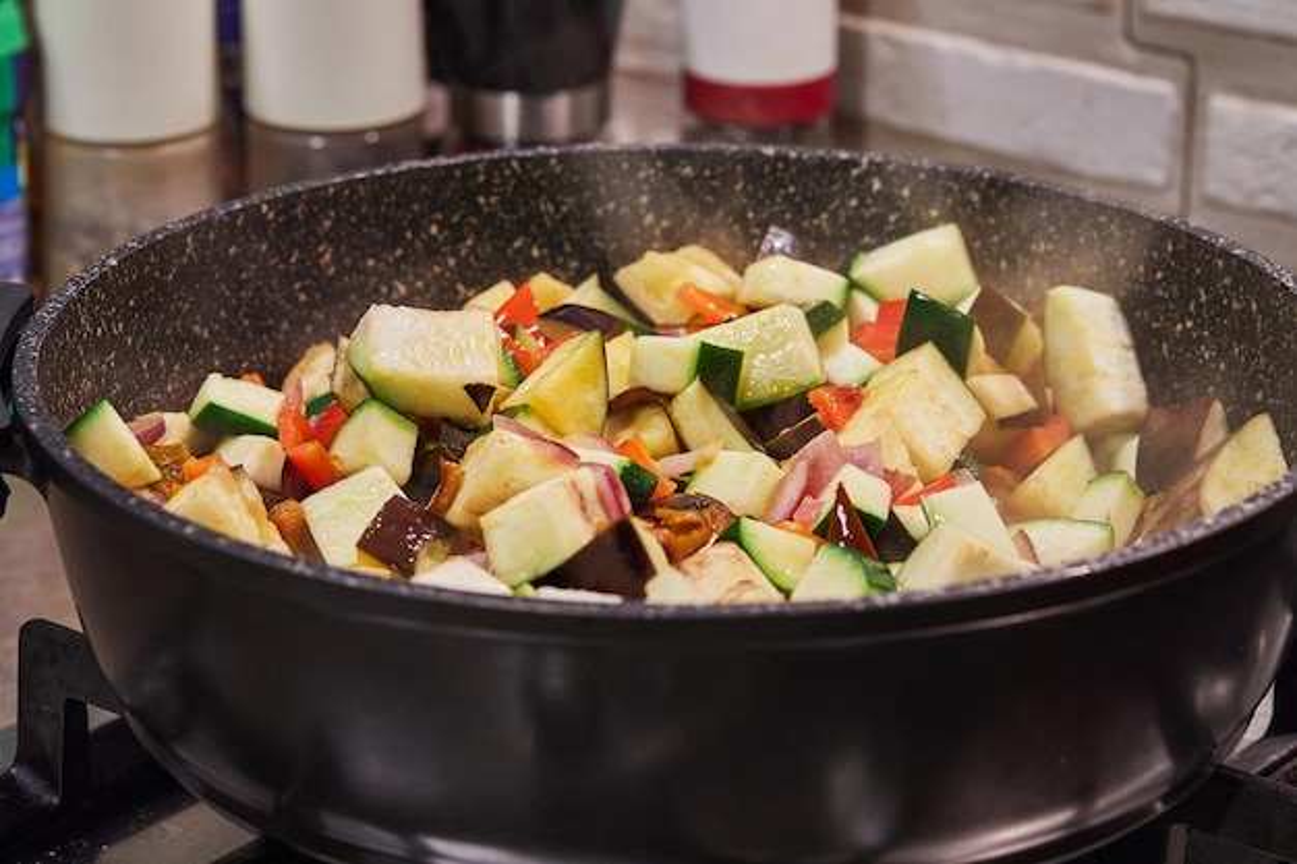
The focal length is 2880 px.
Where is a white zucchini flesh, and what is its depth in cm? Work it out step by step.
Pixel: (1092, 361)
Opposite edges: (1068, 286), (1115, 432)
Apparent span = sqrt((1115 - 1068)^2 + (432 - 286)^2) = 153 px
True span: about 3.7 cm
Distance from the camera = focal length * true span / apparent span = 2880 * 3.7 / 153 = 69.6 cm
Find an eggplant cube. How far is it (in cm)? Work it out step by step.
Pixel: (552, 521)
Opposite edges: (492, 558), (620, 481)
Apparent span = sqrt((620 - 492)^2 + (558 - 481)^2) = 149 px
True span: about 3.0 cm
Distance from the camera = focal length * true span / apparent span = 2880 * 3.0 / 149 = 58.0 cm
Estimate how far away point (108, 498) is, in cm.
53.8
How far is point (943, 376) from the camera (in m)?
0.692
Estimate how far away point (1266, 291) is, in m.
0.659
